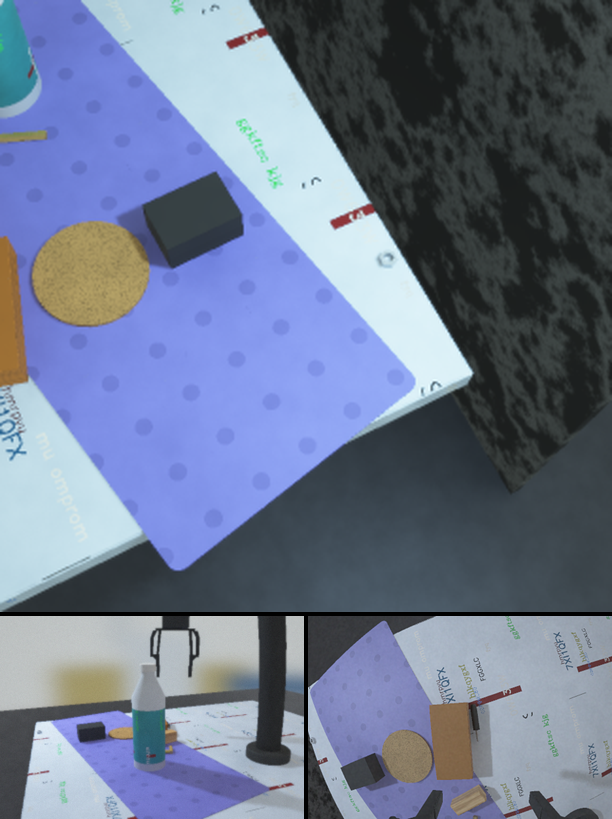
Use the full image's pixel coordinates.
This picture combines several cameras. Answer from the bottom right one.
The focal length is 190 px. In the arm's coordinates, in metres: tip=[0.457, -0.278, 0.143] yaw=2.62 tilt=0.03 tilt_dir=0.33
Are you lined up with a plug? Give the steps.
Plug: pixel (475, 720)
Where the gripper would land: (483, 752)
Error right in the picture ≈ -0.014 m
Error up in the picture ≈ 0.052 m
Picture right, in the arm's axes = (cos(yaw), sin(yaw)) = (cos(2.62), sin(2.62)) = (-0.867, 0.498)
Picture up, in the arm's axes = (-sin(yaw), cos(yaw)) = (-0.498, -0.867)
Move = error right × picture right + error up × picture up = -0.014 × (-0.867, 0.498) + 0.052 × (-0.498, -0.867) = (-0.014, -0.052) m
Goal = tip + move = (0.457, -0.278) + (-0.014, -0.052) = (0.443, -0.330) m
Distance to move = √((-0.014)² + (-0.052)²) = 0.054 m
Lined up (within 0.02 m)? 0.054 ≥ 0.02, so no
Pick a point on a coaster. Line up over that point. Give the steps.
Coaster: pixel (407, 756)
Where the gripper would land: (483, 752)
Error right in the picture ≈ -0.126 m
Error up in the picture ≈ -0.011 m
Picture right, in the arm's axes = (cos(yaw), sin(yaw)) = (cos(2.62), sin(2.62)) = (-0.867, 0.498)
Picture up, in the arm's axes = (-sin(yaw), cos(yaw)) = (-0.498, -0.867)
Move = error right × picture right + error up × picture up = -0.126 × (-0.867, 0.498) + (-0.011) × (-0.498, -0.867) = (0.115, -0.053) m
Goal = tip + move = (0.457, -0.278) + (0.115, -0.053) = (0.572, -0.331) m
Distance to move = √(0.115² + (-0.053)²) = 0.127 m
Lined up already (within 0.02 m)? 0.127 ≥ 0.02, so no
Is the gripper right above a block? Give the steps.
Block: pixel (451, 741)
Where the gripper would land: (483, 752)
Error right in the picture ≈ -0.046 m
Error up in the picture ≈ 0.023 m
Picture right, in the arm's axes = (cos(yaw), sin(yaw)) = (cos(2.62), sin(2.62)) = (-0.867, 0.498)
Picture up, in the arm's axes = (-sin(yaw), cos(yaw)) = (-0.498, -0.867)
Move = error right × picture right + error up × picture up = -0.046 × (-0.867, 0.498) + 0.023 × (-0.498, -0.867) = (0.028, -0.043) m
Goal = tip + move = (0.457, -0.278) + (0.028, -0.043) = (0.485, -0.321) m
Distance to move = √(0.028² + (-0.043)²) = 0.051 m
Lined up (within 0.02 m)? 0.051 ≥ 0.02, so no
